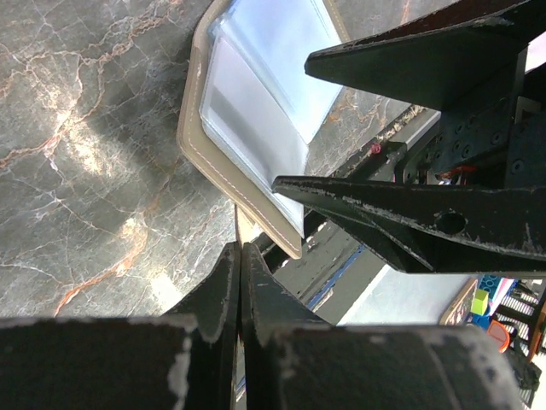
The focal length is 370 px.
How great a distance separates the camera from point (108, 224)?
16.3 cm

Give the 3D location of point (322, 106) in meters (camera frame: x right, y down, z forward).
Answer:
(0.032, -0.064, 0.241)

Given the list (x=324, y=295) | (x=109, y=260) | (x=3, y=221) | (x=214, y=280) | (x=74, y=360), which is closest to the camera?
(x=74, y=360)

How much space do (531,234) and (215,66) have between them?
5.18 inches

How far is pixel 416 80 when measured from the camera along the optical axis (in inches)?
7.29

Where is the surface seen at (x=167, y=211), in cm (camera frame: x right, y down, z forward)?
(-5.4, 0.3, 18.5)

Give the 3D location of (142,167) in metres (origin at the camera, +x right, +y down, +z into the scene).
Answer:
(-0.061, -0.017, 0.168)

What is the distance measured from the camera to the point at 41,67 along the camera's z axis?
129mm

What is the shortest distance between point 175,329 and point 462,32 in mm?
167

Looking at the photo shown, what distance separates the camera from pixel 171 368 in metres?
0.030

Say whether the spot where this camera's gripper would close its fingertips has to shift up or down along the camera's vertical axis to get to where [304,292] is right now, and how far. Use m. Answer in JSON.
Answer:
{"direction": "down", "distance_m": 0.051}

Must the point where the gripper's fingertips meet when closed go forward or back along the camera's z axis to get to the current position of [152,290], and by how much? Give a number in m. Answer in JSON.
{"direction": "forward", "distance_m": 0.042}

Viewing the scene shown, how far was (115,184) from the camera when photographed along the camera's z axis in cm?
16.1

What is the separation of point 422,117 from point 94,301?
1.134ft

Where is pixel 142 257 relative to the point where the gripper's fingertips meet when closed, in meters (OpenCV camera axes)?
(-0.053, 0.007, 0.032)

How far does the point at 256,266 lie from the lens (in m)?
0.116

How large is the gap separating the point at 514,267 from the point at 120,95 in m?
0.160

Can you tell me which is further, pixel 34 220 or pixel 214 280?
pixel 34 220

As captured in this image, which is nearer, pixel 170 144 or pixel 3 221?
pixel 3 221

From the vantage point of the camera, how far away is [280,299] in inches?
3.56

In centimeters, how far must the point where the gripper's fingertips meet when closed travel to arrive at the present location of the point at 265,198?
3.4

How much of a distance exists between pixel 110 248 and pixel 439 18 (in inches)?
6.92

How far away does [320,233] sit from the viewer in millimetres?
295

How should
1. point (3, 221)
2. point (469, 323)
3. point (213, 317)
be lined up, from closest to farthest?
point (213, 317) < point (3, 221) < point (469, 323)

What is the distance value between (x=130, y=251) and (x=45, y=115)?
7.2cm

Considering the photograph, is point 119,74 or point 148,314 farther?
point 148,314

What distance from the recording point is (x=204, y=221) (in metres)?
0.205
